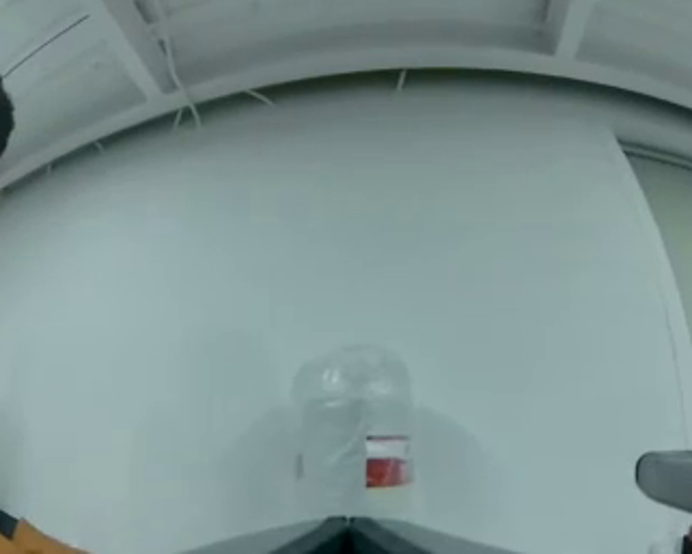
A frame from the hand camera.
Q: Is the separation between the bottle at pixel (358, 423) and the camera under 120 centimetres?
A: yes
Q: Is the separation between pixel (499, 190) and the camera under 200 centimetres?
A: yes
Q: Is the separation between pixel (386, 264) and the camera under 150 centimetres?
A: yes
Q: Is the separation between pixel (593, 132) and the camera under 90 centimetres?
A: no
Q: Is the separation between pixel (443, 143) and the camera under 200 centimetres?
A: yes
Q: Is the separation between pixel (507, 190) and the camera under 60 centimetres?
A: no
